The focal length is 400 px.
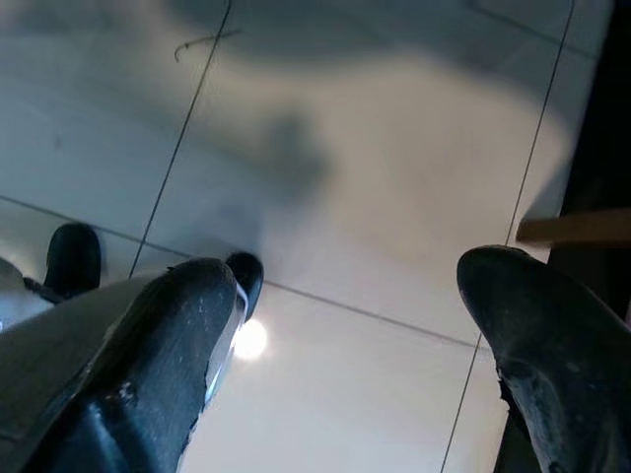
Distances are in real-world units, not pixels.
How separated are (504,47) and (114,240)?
796 mm

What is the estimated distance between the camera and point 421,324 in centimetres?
64.7

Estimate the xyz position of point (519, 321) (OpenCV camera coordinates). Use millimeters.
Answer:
(39, 18, 76)

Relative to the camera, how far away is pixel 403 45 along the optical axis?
78.2cm

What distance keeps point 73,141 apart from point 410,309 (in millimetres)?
589

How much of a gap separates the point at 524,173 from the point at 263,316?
20.57 inches

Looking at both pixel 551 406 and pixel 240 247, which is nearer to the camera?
pixel 551 406

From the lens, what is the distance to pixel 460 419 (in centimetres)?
65.9

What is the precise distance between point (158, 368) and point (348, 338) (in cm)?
60.9

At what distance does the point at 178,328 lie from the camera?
6.9 cm

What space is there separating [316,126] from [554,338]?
0.64 meters

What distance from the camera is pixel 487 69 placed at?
776mm

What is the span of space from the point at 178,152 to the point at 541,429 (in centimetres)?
62.8

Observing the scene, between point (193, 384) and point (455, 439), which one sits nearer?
point (193, 384)

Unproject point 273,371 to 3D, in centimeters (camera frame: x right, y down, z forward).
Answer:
(-6.9, 22.4, 62.6)

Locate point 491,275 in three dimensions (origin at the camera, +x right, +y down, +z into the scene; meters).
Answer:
(0.038, 0.010, 0.087)

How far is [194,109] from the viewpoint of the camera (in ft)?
2.08

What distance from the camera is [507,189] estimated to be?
2.307 feet

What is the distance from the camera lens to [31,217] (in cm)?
58.2

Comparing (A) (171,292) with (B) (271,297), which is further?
(B) (271,297)

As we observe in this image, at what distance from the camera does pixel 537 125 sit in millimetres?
743
